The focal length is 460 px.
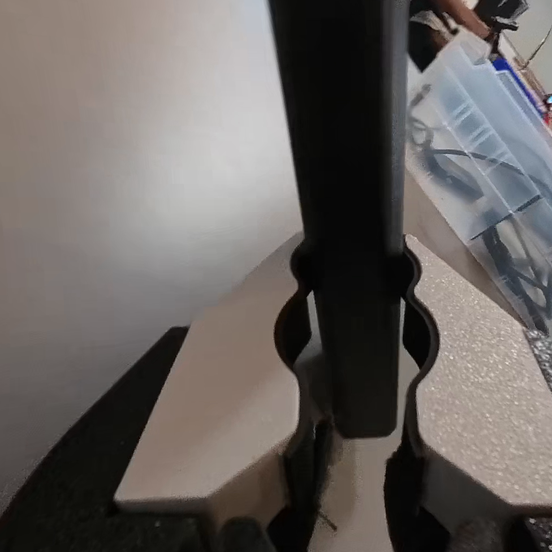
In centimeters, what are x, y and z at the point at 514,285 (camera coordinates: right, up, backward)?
(22.1, -0.9, -38.2)

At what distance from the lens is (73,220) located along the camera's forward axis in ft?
0.516

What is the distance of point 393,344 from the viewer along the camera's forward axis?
0.129 meters

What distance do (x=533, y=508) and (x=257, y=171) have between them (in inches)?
8.06

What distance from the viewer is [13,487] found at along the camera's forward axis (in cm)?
11.0

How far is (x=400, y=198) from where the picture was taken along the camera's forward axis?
0.322 ft

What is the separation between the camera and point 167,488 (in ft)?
0.222

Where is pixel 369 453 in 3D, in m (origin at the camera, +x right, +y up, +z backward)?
(0.040, -0.073, -0.179)

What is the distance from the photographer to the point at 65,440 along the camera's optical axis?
0.253 feet

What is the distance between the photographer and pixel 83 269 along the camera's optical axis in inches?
5.90

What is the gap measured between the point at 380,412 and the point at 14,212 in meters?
0.127

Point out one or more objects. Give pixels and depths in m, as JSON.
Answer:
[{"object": "long black hub", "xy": [336, 69], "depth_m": 0.077}, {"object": "pale table", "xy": [19, 122], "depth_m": 0.165}]

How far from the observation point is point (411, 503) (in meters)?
0.167
